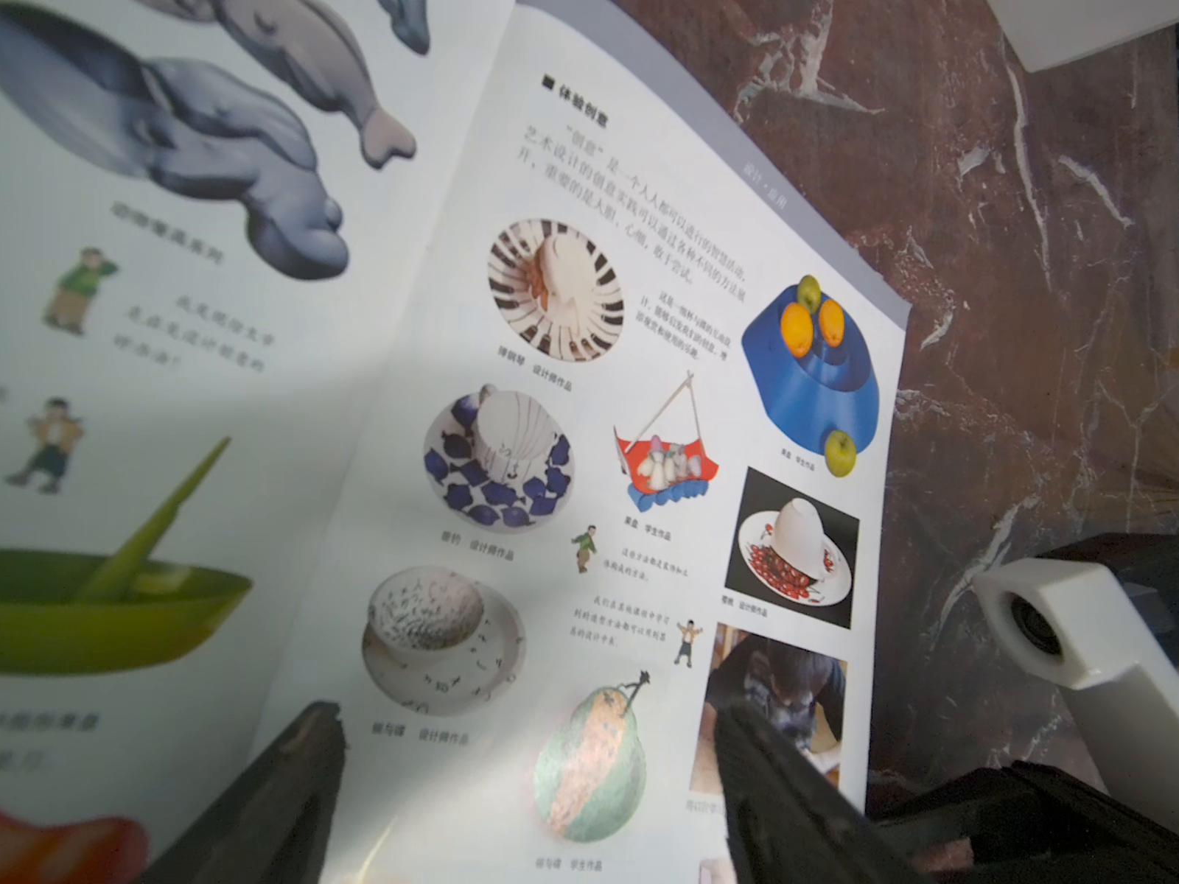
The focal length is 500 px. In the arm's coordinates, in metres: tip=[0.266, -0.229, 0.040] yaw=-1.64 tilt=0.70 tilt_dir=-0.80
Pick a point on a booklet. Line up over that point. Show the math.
Booklet: at (359, 370)
Where the gripper would land: (477, 671)
Gap right in the image ≈ -0.027 m
Gap up in the image ≈ 0.065 m
Image right, in the arm's axes = (cos(yaw), sin(yaw)) = (cos(-1.64), sin(-1.64)) = (-0.069, -0.998)
Image up, in the arm's axes = (-sin(yaw), cos(yaw)) = (0.998, -0.069)
Move = gap right · image right + gap up · image up = -0.027 · (-0.069, -0.998) + 0.065 · (0.998, -0.069) = (0.067, 0.022) m
Goal = tip + move = (0.266, -0.229) + (0.067, 0.022) = (0.333, -0.207) m
Length of the move = √(0.067² + 0.022²) = 0.071 m
Already lined up (within 0.02 m)? 0.071 ≥ 0.02, so no
